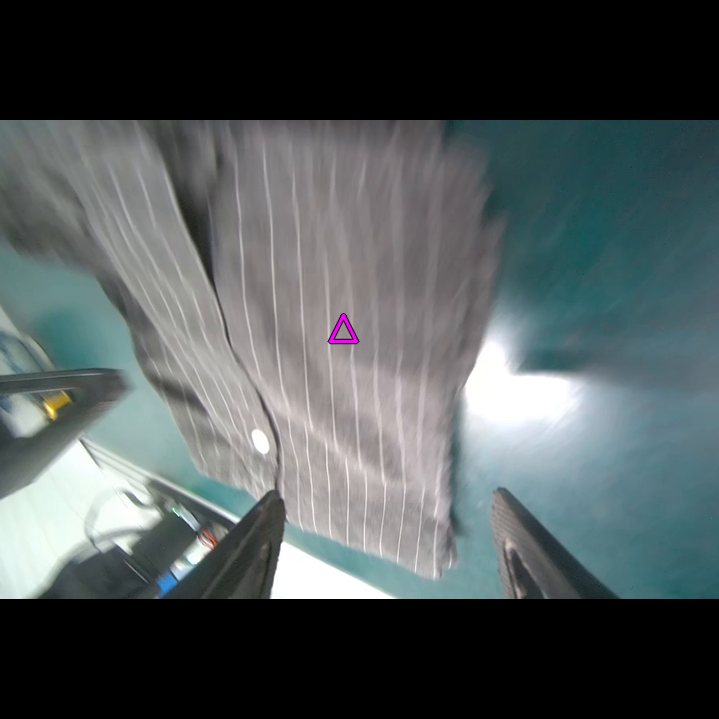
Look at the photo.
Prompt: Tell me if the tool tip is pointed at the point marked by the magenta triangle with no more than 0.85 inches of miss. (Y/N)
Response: N

